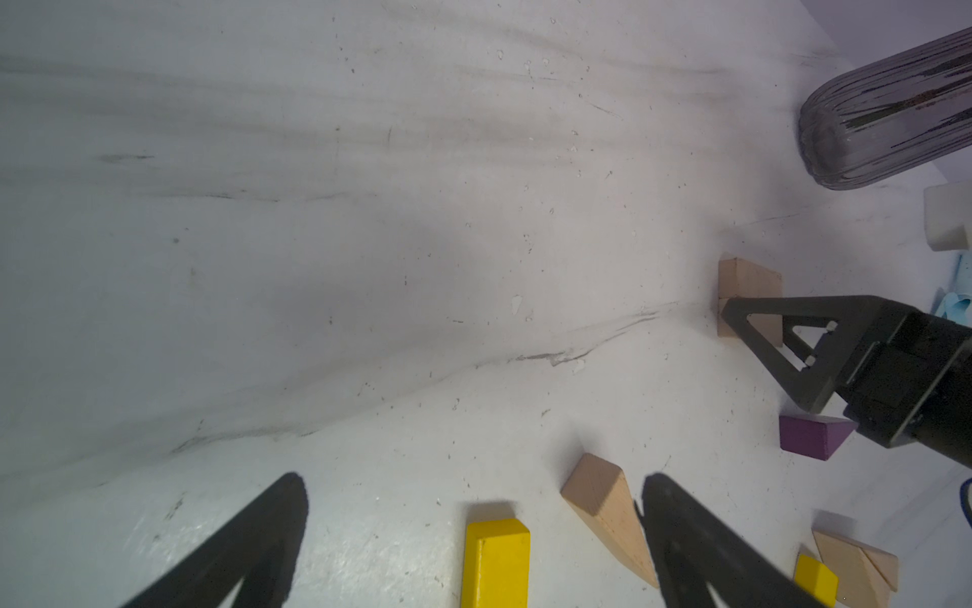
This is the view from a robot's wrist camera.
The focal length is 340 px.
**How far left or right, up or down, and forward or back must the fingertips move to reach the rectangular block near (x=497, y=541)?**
0.9 centimetres right / 8.0 centimetres down / 3.4 centimetres forward

